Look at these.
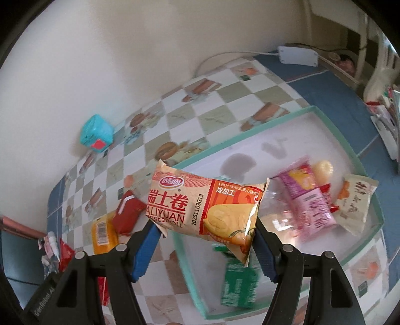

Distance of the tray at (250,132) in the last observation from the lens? 0.221 m.
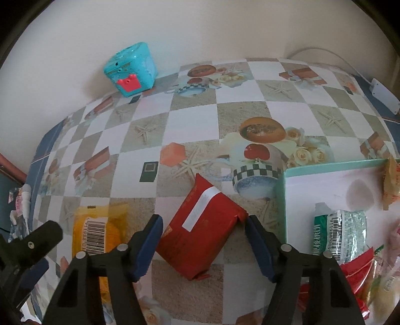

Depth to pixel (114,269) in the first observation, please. 0.053 m.
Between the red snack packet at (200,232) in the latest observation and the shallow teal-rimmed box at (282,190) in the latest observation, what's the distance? 0.066 m.
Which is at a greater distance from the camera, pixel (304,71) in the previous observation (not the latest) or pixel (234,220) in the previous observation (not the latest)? Pixel (304,71) in the previous observation (not the latest).
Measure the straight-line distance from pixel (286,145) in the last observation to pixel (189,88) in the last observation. 0.171 m.
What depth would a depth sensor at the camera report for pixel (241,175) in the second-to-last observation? 0.223 m.
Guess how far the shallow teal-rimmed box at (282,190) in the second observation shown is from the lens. 0.099 m.
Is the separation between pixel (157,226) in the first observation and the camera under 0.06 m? No.
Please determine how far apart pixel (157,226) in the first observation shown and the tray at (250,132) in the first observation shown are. 0.190 m.
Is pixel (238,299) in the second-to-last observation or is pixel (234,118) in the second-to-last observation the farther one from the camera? Pixel (234,118) in the second-to-last observation.
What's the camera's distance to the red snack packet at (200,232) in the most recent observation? 0.106 m.
